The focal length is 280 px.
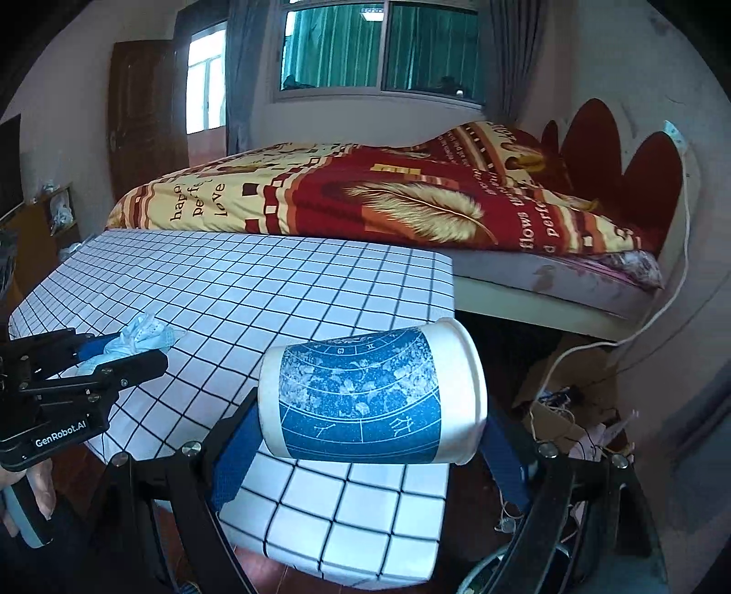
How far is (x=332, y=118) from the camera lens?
5.376 ft

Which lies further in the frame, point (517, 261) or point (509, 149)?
point (509, 149)

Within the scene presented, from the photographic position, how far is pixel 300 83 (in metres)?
1.560

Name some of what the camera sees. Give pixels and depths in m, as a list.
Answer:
- paper cup (370, 397): 0.095 m
- tabletop (273, 283): 0.437 m
- face mask (141, 336): 0.147 m
- bed (365, 201): 0.569 m

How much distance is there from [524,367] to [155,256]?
1173 millimetres

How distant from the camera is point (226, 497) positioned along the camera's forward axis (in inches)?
2.60

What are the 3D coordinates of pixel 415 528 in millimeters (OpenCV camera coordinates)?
(36, 165, 170)

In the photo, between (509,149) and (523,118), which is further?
(523,118)

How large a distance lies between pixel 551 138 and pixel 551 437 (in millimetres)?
1671

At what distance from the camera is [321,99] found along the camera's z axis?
1.575m

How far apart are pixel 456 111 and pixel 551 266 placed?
5.161 feet

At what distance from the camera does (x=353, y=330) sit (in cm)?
35.6

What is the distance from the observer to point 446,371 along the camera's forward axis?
0.097 meters

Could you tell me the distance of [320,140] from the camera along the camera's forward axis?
173.2 cm

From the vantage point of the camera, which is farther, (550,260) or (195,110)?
(195,110)

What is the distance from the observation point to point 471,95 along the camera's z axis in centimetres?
144.3

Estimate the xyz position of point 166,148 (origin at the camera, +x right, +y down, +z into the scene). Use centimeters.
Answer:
(-194.1, -160.4, 181.2)

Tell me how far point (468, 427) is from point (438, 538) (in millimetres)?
150
